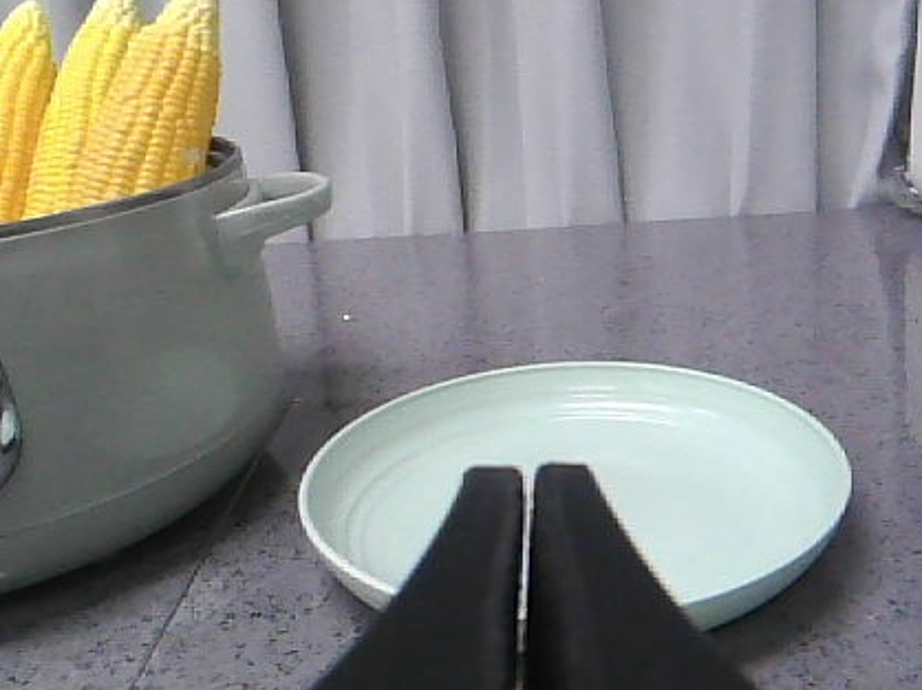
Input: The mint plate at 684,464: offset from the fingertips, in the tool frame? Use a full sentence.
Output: It's 2.5 in to the right, 6.0 in down and 10.8 in forward in the gripper's frame.
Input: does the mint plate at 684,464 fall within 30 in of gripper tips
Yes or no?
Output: Yes
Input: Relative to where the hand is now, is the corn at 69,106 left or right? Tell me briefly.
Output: Left!
